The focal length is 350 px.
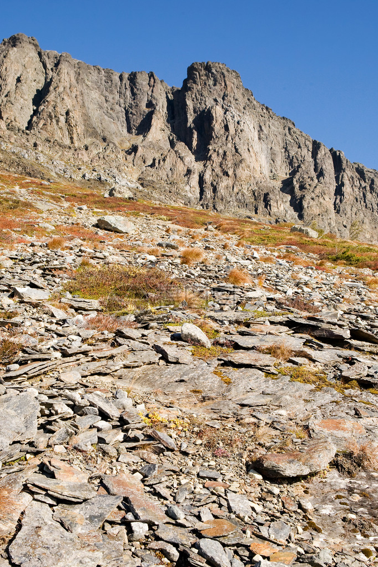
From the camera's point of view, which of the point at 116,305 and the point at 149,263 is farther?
the point at 149,263

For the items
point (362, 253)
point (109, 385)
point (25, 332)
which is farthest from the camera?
point (362, 253)

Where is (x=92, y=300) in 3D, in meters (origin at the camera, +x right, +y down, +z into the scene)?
(-3.57, 0.66, 12.65)

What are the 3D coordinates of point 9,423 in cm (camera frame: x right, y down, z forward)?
(-294, 229, 541)

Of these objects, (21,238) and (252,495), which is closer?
(252,495)

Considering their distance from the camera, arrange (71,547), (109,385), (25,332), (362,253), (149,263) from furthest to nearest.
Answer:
1. (362,253)
2. (149,263)
3. (25,332)
4. (109,385)
5. (71,547)

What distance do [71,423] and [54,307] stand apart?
6.29m

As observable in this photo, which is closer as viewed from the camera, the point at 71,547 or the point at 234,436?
the point at 71,547

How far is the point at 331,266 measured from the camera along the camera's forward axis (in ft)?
89.0

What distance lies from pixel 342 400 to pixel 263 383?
174 centimetres

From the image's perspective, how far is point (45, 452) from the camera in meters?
5.18

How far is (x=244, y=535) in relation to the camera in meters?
4.14

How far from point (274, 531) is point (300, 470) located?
1.23 meters

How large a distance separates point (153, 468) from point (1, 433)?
244 centimetres

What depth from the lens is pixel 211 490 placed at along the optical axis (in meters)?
4.89

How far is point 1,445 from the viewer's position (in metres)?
4.97

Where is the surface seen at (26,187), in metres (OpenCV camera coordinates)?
(-22.10, -13.01, 47.35)

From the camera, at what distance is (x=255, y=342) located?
34.6 feet

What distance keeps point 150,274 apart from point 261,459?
37.2ft

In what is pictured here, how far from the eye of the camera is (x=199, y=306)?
1352cm

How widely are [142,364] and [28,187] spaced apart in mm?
46515

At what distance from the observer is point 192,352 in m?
9.57

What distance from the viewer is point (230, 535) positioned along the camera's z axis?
4.09m
